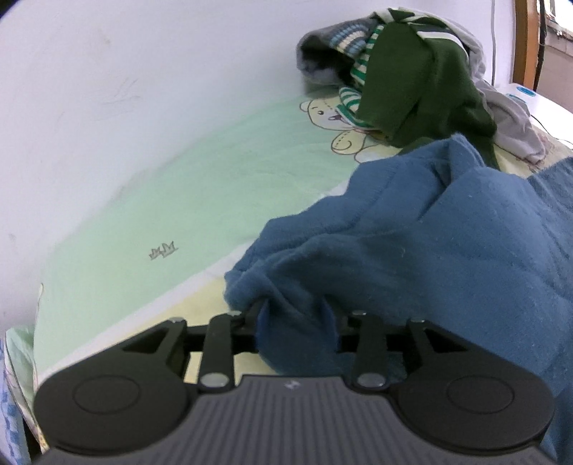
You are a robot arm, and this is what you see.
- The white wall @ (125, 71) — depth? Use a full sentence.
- Along the camera's viewing axis, the white wall @ (125, 71) is 24.1 cm out.
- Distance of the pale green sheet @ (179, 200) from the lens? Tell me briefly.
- The pale green sheet @ (179, 200) sits 28.6 cm from the camera.
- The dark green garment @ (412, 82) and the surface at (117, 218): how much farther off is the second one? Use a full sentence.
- The distance from the camera to the surface at (117, 218) exceeds that to the dark green garment @ (412, 82) by 7.5 cm.
